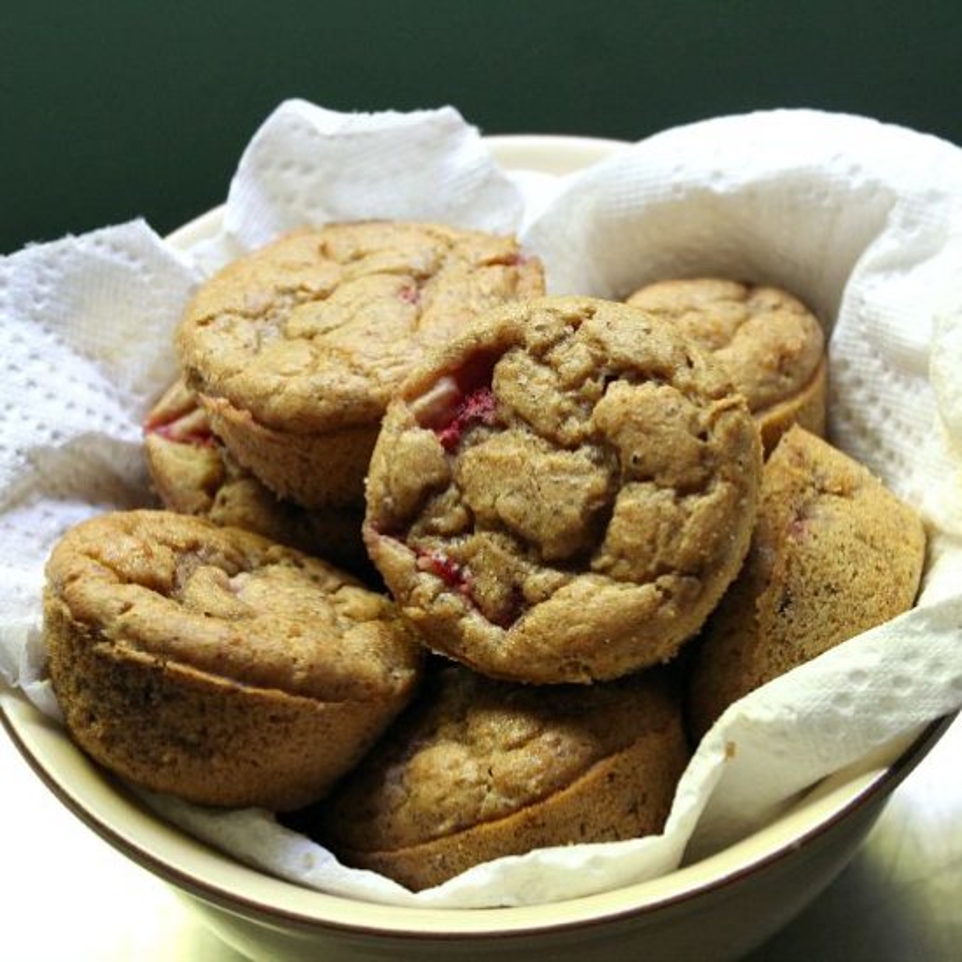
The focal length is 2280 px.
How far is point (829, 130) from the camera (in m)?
0.473
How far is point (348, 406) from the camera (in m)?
0.427
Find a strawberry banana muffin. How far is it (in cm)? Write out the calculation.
Location: (564, 490)
Endpoints: (403, 609), (721, 375)
Apparent size = √((721 − 403)² + (609 − 375)²) = 395 px
True size ≈ 7.0 cm
Distance = focal length × true size / apparent size = 2280 × 7.0 / 395 = 40.4 cm
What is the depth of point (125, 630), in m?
0.388
